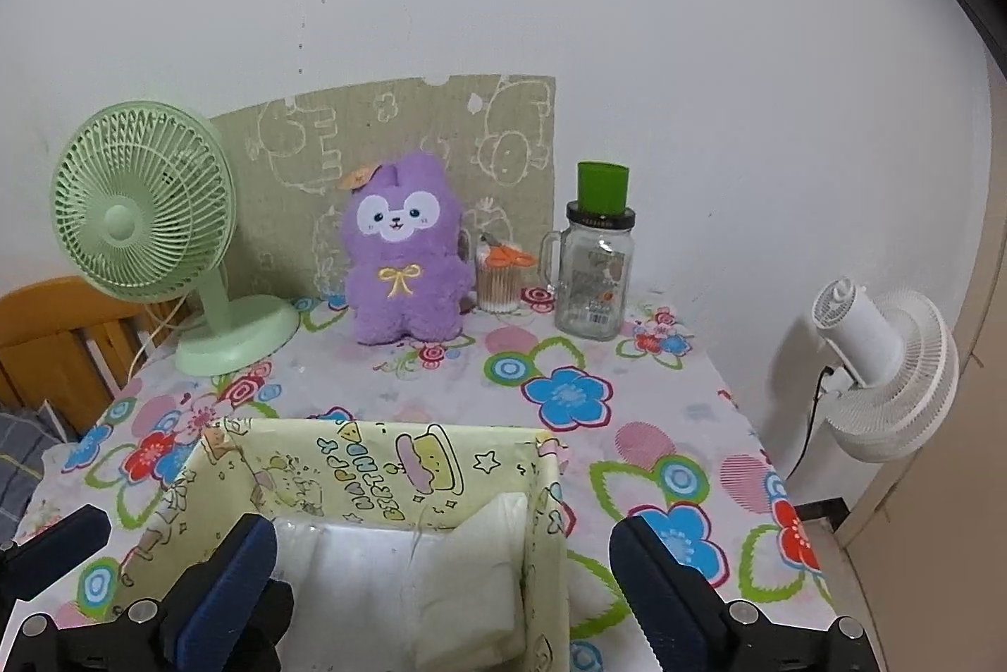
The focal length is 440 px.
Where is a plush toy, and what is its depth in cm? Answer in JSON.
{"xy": [403, 254], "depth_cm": 43.5}
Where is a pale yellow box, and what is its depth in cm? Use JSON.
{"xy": [547, 594], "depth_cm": 15.3}
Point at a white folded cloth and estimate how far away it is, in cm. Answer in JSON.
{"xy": [474, 594], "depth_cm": 18.3}
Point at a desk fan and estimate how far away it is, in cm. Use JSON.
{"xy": [156, 227], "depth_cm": 31.1}
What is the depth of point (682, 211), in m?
0.49
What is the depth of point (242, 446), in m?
0.24
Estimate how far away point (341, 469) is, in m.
0.24
